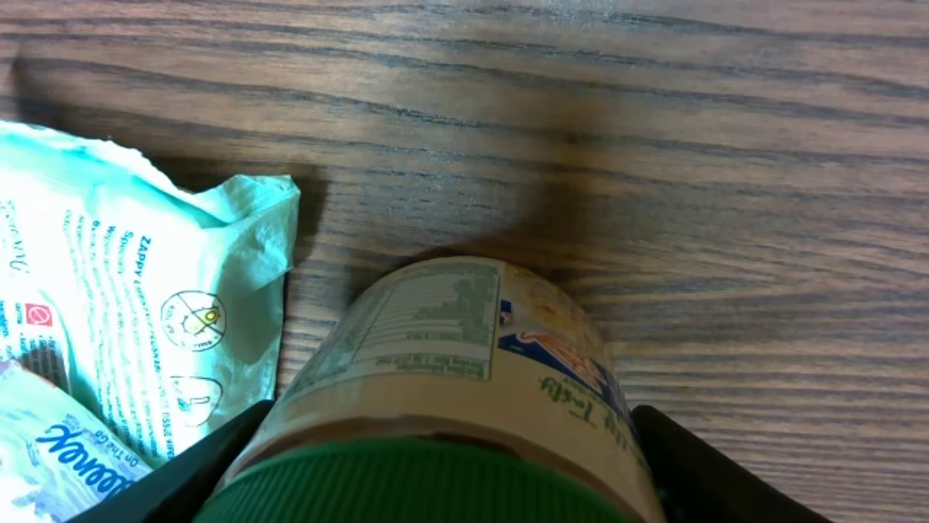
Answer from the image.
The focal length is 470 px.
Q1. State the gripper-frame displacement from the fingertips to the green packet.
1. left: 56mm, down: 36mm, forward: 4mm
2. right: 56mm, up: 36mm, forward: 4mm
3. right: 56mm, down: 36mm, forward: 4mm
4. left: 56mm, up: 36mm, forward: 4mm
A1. 4. left: 56mm, up: 36mm, forward: 4mm

